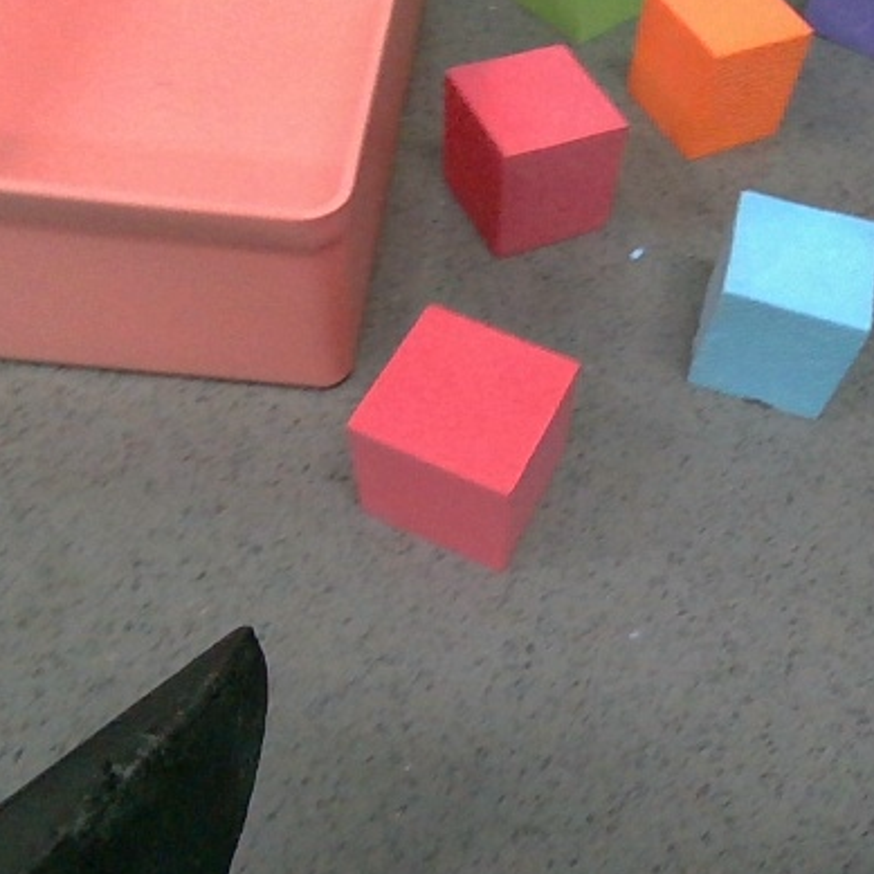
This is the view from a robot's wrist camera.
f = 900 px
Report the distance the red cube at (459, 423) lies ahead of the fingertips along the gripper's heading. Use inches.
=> Approx. 7.4 in.
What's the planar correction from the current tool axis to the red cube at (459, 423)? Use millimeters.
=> Go 40 mm left and 57 mm down.
